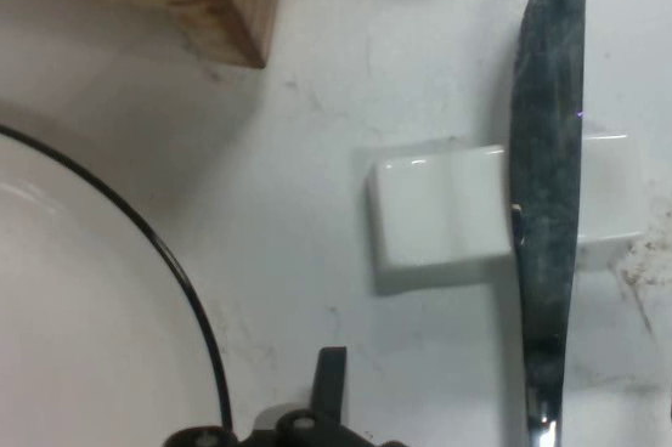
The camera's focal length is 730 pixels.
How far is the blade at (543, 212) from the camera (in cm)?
18.0
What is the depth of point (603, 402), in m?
0.20
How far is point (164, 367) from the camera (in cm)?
18.5
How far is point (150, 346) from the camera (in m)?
0.19
